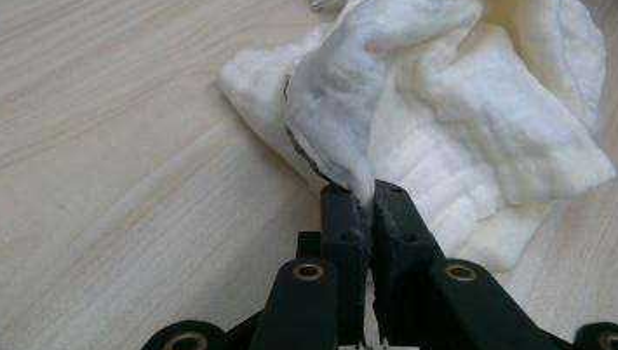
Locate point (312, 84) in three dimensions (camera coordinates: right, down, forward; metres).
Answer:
(0.001, -0.023, 0.097)

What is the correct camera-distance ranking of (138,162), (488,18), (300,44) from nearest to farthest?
1. (488,18)
2. (138,162)
3. (300,44)

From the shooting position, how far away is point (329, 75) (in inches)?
3.64

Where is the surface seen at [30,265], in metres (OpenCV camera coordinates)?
(-0.082, 0.027, 0.113)

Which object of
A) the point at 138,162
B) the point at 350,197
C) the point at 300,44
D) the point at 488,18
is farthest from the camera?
the point at 300,44

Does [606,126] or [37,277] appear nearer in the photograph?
[37,277]

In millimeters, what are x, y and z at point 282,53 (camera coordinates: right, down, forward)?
(-10, -46, 145)

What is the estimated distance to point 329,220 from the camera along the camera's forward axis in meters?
0.083

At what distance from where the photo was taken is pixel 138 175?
5.14 inches

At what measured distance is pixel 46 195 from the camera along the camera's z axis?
124mm

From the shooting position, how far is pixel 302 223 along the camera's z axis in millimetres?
128

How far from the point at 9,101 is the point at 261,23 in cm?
10.1

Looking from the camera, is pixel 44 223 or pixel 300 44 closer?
pixel 44 223

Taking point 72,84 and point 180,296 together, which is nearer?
point 180,296

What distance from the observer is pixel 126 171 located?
13.1 cm

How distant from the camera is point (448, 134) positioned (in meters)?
0.108

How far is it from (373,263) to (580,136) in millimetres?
64

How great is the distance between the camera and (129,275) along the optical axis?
0.114 meters

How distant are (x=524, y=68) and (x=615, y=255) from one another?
0.281 feet

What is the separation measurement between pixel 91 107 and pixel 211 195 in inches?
2.27

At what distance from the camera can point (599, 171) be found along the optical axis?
92 millimetres

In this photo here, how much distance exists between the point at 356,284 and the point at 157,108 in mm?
107

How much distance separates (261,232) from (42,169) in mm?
76
